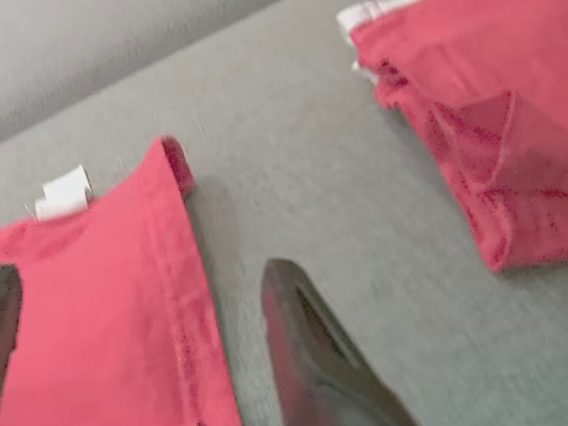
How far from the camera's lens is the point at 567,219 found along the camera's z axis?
0.203 m

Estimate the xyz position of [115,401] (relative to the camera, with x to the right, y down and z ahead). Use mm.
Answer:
(-56, 64, 197)

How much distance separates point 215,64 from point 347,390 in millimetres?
333

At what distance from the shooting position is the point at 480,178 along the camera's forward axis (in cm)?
20.8

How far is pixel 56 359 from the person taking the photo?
0.705 ft

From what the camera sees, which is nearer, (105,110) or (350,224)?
(350,224)

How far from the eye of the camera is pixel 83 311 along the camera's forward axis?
22.9 centimetres

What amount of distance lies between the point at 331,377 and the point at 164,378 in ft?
0.419

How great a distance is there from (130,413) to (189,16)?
0.477 meters

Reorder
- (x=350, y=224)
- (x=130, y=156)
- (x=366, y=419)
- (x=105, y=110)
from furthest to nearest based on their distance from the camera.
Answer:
1. (x=105, y=110)
2. (x=130, y=156)
3. (x=350, y=224)
4. (x=366, y=419)

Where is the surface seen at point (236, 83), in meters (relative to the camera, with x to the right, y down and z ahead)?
(-0.028, -0.074, 0.354)

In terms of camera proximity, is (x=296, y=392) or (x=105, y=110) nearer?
(x=296, y=392)

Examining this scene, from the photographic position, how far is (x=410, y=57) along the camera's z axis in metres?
0.236

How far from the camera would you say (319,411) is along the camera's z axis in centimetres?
8.3

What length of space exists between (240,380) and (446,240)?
0.282 ft

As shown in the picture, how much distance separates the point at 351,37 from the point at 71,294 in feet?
0.549

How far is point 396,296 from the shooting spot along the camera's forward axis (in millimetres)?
214

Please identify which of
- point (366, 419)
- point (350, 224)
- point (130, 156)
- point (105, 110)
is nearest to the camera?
point (366, 419)

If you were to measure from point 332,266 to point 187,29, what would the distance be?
16.76 inches

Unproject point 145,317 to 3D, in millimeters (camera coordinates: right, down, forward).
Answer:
(-50, 38, 217)

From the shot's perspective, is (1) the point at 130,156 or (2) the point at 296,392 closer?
(2) the point at 296,392

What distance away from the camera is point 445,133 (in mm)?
211

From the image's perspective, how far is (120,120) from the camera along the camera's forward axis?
1.217ft
